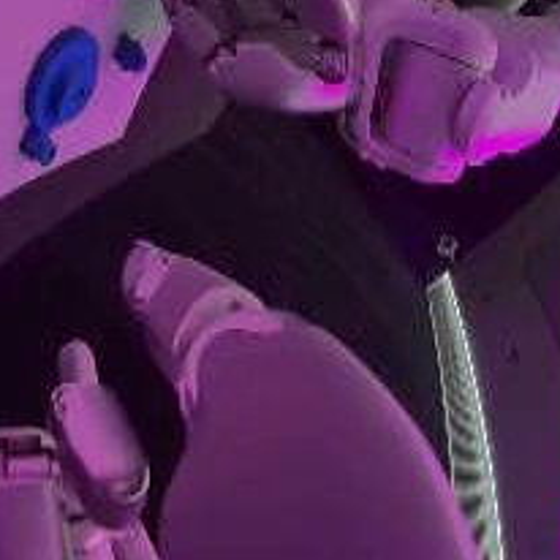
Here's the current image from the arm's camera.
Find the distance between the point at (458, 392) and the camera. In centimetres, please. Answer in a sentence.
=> Measured from the camera, the point at (458, 392) is 205.2 cm away.
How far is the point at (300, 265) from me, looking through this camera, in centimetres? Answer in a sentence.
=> The z-distance from the camera to the point at (300, 265) is 157.1 cm.
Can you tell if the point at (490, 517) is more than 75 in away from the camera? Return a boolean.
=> false
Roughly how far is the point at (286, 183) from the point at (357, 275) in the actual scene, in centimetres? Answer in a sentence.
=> The point at (286, 183) and the point at (357, 275) are 51.4 cm apart.
